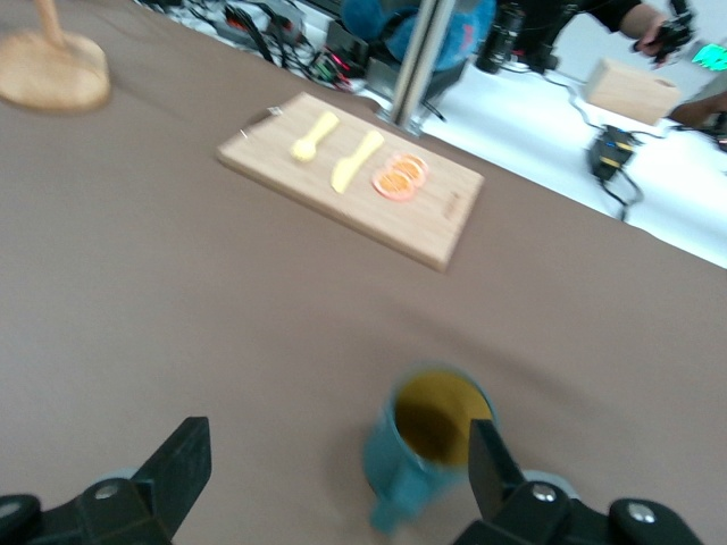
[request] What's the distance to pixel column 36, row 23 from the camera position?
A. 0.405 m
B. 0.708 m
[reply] B.
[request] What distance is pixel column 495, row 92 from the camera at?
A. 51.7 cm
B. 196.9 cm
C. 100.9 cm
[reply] C.
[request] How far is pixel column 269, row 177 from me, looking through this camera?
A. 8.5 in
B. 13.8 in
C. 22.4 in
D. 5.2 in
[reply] C.
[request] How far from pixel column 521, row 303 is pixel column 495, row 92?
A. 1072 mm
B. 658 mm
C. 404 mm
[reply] B.
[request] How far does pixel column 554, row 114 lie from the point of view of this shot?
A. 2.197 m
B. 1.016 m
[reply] B.
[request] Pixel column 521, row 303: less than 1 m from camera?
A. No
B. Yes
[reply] B.
